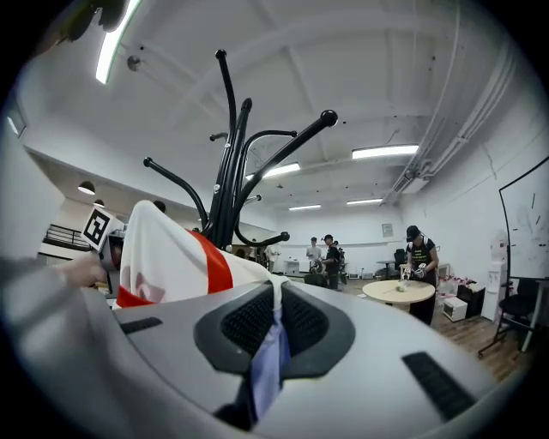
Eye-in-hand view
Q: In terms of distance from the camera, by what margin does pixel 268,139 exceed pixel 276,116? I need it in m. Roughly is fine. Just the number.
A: 0.5
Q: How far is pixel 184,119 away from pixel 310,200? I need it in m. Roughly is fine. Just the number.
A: 4.8
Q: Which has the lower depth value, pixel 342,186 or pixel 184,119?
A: pixel 184,119
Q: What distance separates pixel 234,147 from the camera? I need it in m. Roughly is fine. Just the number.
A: 0.2
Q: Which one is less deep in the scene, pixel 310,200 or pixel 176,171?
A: pixel 176,171
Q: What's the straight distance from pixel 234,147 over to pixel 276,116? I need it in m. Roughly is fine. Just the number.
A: 2.6
